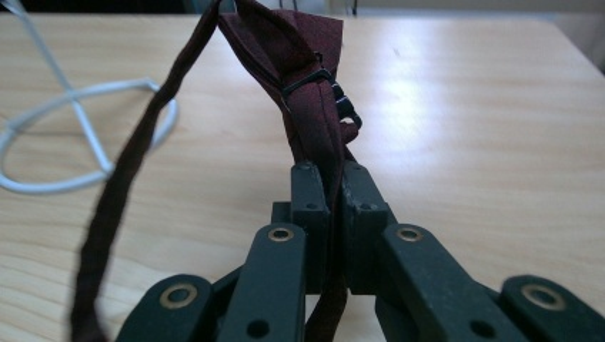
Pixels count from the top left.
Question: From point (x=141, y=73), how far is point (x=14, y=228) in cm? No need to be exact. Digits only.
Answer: 19

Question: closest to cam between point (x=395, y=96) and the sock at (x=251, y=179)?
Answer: not in frame

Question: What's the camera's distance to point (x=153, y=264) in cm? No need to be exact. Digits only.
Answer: 16

